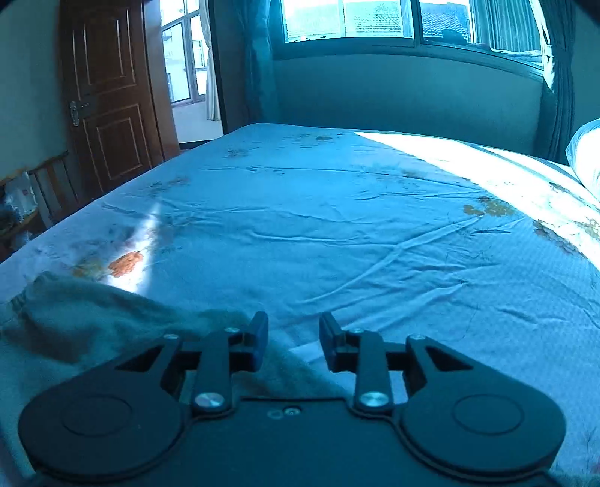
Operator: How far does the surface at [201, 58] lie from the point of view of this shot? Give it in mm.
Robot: The surface at [201, 58] sits about 2986 mm away.
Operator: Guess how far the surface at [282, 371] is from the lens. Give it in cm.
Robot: The surface at [282, 371] sits about 18.2 cm away.
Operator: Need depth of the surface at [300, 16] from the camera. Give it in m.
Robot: Depth: 1.338 m.
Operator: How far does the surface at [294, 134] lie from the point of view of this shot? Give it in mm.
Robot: Looks like 981 mm.
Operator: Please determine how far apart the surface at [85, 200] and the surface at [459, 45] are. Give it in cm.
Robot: They're about 265.3 cm apart.
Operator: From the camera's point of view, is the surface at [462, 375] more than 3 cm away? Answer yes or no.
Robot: Yes.
